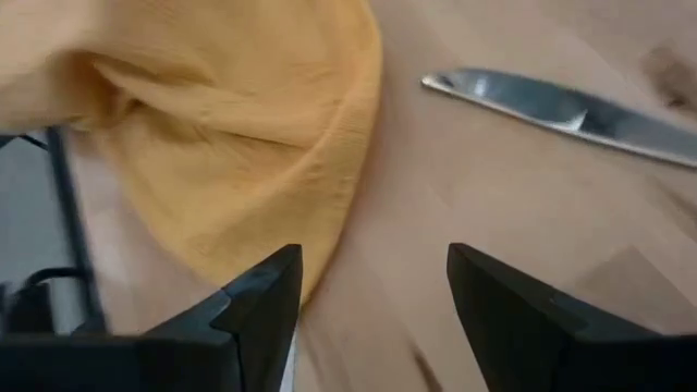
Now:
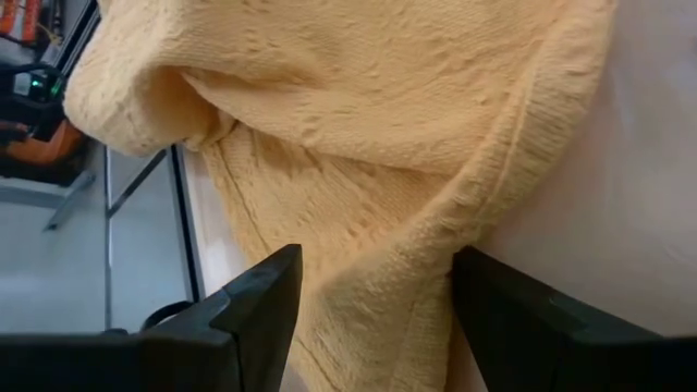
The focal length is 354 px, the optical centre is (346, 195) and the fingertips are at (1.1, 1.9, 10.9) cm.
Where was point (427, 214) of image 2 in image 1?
[297, 170]
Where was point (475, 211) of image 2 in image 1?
[328, 169]
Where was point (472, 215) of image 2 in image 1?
[326, 171]
